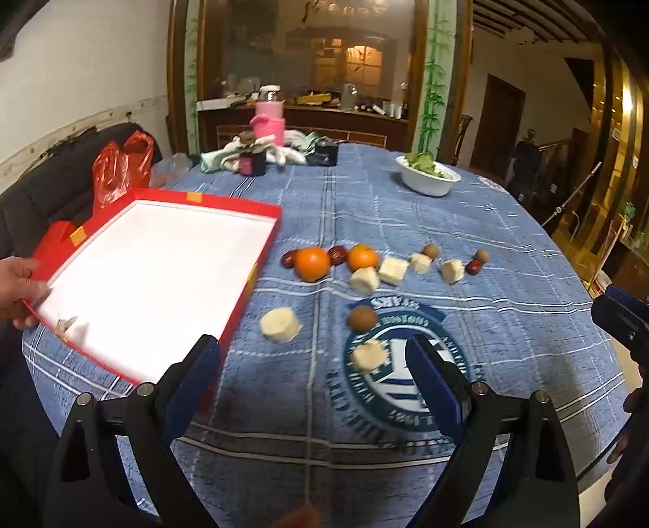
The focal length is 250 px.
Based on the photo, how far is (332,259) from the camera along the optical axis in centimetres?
25.8

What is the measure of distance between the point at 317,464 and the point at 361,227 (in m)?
0.291

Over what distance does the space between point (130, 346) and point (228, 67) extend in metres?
1.716

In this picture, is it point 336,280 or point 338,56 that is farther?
point 338,56

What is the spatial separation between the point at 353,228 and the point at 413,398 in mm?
232

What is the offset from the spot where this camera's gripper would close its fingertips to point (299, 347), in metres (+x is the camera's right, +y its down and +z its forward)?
(-0.010, 0.029, 0.058)

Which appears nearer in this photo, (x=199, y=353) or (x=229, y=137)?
(x=199, y=353)

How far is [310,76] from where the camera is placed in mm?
1145

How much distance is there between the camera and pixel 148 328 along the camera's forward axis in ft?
0.589

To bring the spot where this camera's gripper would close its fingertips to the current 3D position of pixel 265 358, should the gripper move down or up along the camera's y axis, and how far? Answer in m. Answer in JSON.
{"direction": "down", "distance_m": 0.036}

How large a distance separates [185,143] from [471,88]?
15.113 ft

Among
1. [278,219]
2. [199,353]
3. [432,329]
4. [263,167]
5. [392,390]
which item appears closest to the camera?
[199,353]

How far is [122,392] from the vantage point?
0.423 ft

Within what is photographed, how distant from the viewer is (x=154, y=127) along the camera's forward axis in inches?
51.43

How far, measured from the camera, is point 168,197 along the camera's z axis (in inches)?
13.07

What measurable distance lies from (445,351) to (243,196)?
1.181ft

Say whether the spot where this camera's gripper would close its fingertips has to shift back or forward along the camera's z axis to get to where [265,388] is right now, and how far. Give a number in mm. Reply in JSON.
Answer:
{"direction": "forward", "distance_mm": 29}

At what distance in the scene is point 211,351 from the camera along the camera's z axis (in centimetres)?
9.5

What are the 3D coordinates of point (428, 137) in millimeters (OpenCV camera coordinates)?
(682, -757, 1214)

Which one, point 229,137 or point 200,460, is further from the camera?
point 229,137

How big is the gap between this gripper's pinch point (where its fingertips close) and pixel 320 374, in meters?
0.059

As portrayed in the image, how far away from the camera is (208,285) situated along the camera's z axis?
22.8 centimetres

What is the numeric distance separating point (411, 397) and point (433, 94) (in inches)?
59.54

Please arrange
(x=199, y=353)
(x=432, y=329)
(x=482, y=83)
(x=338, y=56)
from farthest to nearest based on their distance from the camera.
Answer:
1. (x=482, y=83)
2. (x=338, y=56)
3. (x=432, y=329)
4. (x=199, y=353)

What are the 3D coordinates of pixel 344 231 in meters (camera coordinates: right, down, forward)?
(0.041, -0.045, 0.324)

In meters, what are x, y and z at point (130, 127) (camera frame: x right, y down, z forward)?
(-1.003, -0.761, 0.937)

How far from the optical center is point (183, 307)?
0.204 m
